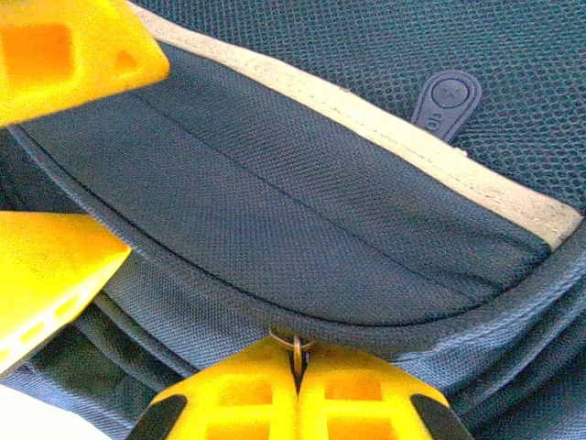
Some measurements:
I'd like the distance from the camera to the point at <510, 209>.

3.7 in.

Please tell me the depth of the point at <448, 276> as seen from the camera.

3.6 in.

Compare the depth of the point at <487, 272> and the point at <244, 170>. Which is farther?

The point at <244, 170>.

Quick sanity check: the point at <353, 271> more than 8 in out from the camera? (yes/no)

No.

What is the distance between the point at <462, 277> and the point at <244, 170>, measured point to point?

2.7 in.

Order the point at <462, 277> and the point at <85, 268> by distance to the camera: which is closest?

The point at <462, 277>.

